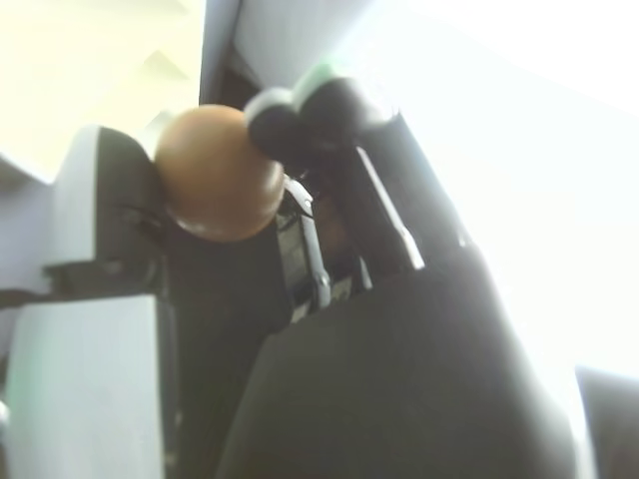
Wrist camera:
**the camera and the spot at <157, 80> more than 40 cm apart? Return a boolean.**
False

